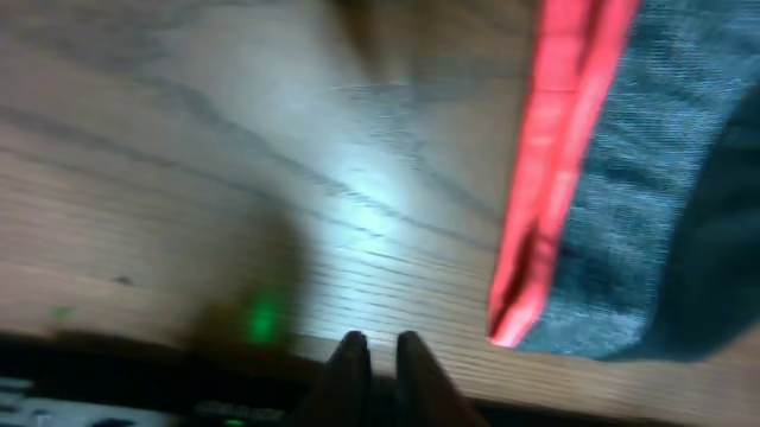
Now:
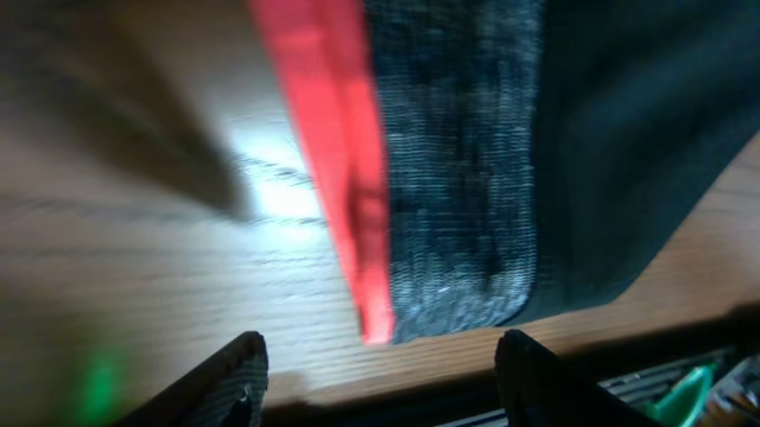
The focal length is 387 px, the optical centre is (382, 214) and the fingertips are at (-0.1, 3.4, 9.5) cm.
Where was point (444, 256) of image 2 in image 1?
[588, 293]
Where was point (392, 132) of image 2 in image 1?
[576, 206]
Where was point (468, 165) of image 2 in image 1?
[622, 239]
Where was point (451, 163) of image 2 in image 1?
[611, 234]
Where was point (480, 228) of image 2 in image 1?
[618, 282]
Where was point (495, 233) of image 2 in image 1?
[629, 288]
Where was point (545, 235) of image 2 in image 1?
[663, 298]
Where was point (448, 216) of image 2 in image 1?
[597, 268]
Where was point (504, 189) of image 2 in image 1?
[643, 260]
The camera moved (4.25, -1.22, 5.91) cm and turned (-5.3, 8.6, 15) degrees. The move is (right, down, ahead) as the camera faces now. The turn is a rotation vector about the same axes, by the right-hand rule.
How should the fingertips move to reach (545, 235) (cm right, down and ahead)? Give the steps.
In image 1: (663, 298)
Lens distortion: too large to triangulate
Estimated depth ≈ 13.4 cm
Right of the camera = (x - centre x) * depth / focal length = (545 - 382) * 13.4 / 387 = 5.6 cm
Down from the camera = (y - centre y) * depth / focal length = (235 - 214) * 13.4 / 387 = 0.7 cm
Offset = (right, down, depth) - fingertips = (5.6, 0.7, 13.4) - (-0.1, 3.4, 9.5) = (5.7, -2.7, 3.9) cm
Between the fingers? no
